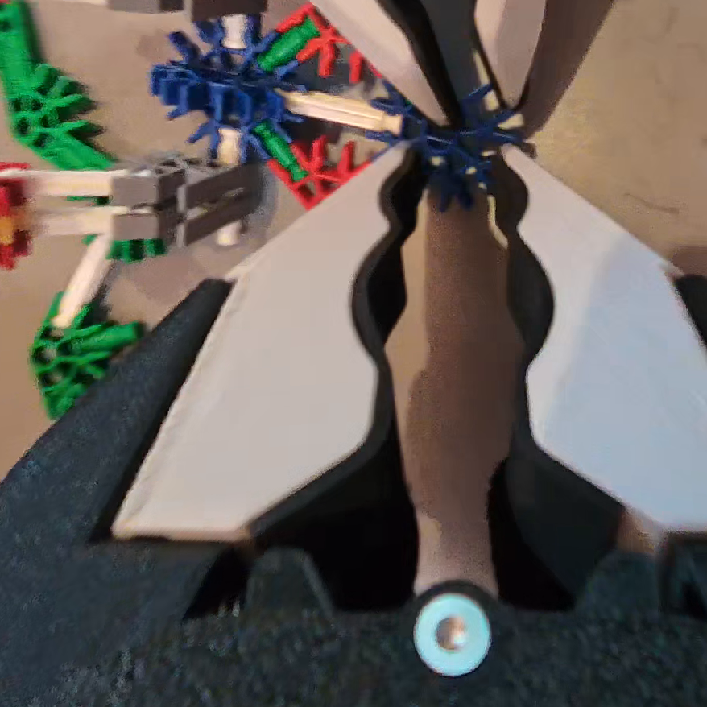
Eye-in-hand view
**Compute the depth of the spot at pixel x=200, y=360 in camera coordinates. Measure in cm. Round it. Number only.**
9

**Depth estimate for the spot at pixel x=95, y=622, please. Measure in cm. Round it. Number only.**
7

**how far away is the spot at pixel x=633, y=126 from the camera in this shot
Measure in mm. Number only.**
144

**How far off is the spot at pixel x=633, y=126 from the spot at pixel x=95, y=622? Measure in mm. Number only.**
142

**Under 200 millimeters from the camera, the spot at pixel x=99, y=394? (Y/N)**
Y

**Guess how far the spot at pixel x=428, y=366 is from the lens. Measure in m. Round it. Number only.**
0.18

